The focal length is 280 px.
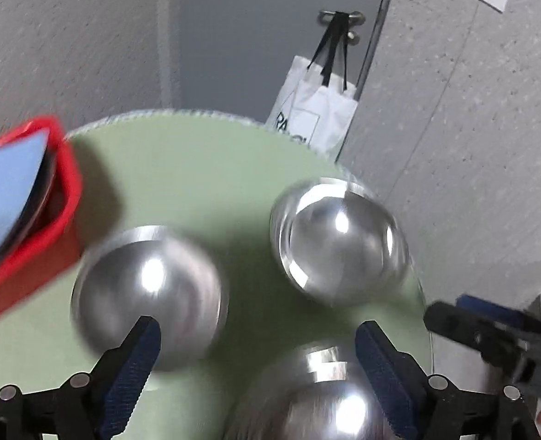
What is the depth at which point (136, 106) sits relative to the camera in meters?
1.029

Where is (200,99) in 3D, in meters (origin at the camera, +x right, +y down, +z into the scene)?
(-0.300, -0.534, 1.160)

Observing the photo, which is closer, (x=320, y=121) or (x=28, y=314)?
(x=28, y=314)

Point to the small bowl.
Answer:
(149, 278)

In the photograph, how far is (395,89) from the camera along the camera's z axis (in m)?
0.705

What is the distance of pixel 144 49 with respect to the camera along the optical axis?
898mm

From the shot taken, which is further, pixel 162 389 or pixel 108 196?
pixel 108 196

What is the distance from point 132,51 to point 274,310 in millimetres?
1085

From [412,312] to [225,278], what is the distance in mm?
180

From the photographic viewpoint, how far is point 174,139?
356mm

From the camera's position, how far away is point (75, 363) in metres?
0.170

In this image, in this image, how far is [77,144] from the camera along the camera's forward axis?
1.081 feet

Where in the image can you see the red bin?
(25, 264)

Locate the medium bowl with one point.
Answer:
(341, 241)

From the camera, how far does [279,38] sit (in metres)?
0.804

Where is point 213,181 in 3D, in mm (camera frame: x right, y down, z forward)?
(-64, -43, 314)

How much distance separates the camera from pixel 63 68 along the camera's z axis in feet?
2.087

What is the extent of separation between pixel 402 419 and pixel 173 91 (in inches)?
53.23

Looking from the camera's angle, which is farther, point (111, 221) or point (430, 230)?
point (430, 230)

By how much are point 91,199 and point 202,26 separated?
3.114ft
